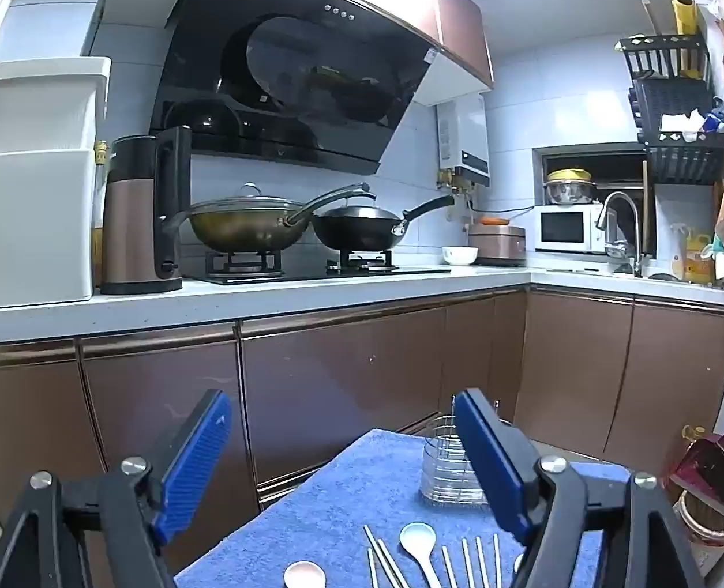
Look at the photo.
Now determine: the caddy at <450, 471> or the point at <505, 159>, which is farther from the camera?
the point at <505, 159>
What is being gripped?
Nothing is being gripped; the jaws are open and empty.
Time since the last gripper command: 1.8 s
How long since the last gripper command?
1.8 s
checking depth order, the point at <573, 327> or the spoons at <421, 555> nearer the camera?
the spoons at <421, 555>
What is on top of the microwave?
A metal pot with a yellow item on it is on top of the microwave.
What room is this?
It is a kitchen.
